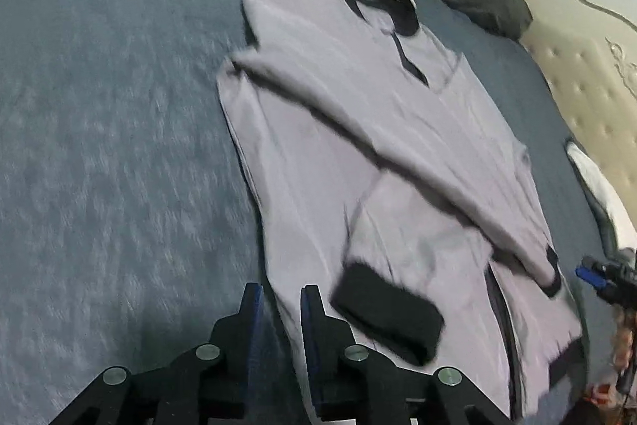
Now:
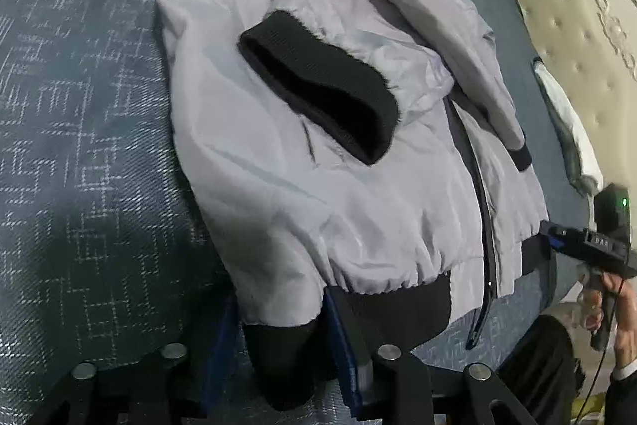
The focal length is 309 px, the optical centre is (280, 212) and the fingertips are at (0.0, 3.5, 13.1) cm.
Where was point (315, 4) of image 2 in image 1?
[382, 234]
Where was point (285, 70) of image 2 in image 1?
[361, 320]
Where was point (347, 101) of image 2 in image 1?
[408, 341]
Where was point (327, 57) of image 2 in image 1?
[393, 301]
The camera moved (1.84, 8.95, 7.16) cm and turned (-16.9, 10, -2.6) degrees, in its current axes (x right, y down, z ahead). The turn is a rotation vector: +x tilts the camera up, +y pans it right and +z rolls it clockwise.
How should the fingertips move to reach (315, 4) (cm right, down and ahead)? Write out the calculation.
Match in image 1: (382, 234)
Lens distortion: too large to triangulate
Depth by eye ≈ 14.7 cm
Right of the camera ≈ 2.0 cm
Down from the camera ≈ -12.0 cm
From the fingertips = (right, down, depth) - fingertips = (2.0, -12.0, 14.7) - (0.0, 3.5, 13.1) = (2.0, -15.5, 1.6) cm
Is that point where the fingertips would close? no
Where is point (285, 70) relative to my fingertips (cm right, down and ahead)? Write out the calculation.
Match in image 1: (361, 320)
Lens distortion: too large to triangulate
Depth by eye ≈ 13.0 cm
Right of the camera ≈ 0.2 cm
Down from the camera ≈ -6.5 cm
From the fingertips = (right, down, depth) - fingertips = (0.2, -6.5, 13.0) - (0.0, 3.5, 13.1) = (0.2, -10.0, -0.1) cm
Is that point where the fingertips would close? no
